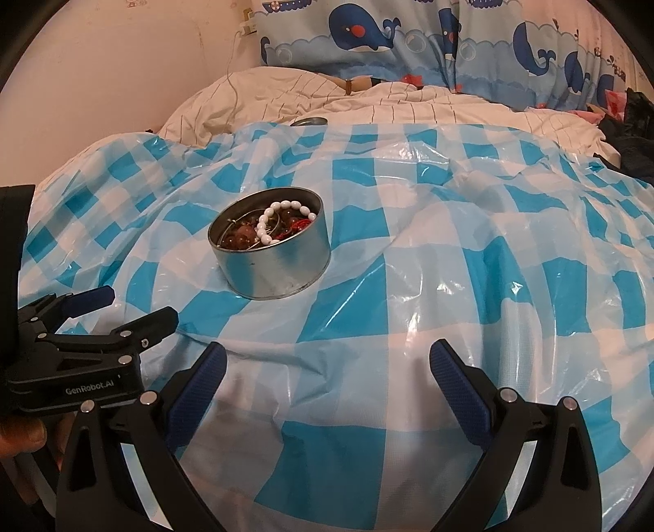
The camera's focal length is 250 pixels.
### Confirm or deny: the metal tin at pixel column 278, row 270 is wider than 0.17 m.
no

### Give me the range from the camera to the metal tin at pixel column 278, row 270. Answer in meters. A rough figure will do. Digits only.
0.17

